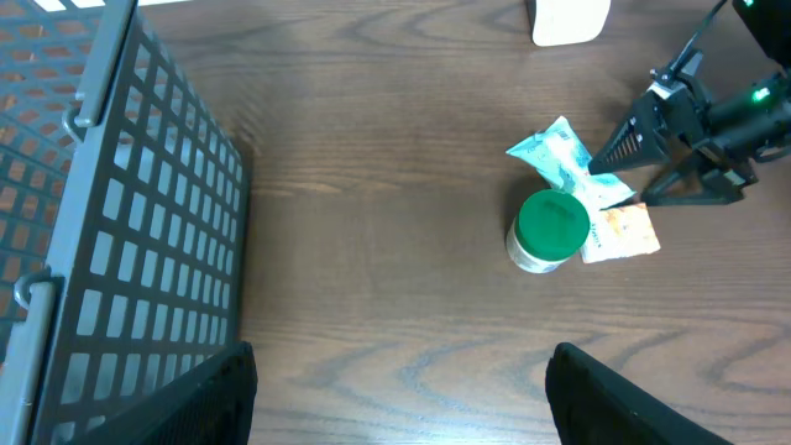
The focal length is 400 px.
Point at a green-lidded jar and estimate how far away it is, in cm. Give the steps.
Pixel: (550, 228)
Endpoints: (522, 206), (571, 255)
Apparent size = √((571 - 522)² + (255 - 206)²) = 69 px
Actual size ≈ 6.2 cm
Depth = focal length × actual size / apparent size = 400 × 6.2 / 69 = 35.9 cm
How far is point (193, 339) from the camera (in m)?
0.34
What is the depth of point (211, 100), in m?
0.56
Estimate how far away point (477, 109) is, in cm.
51.4
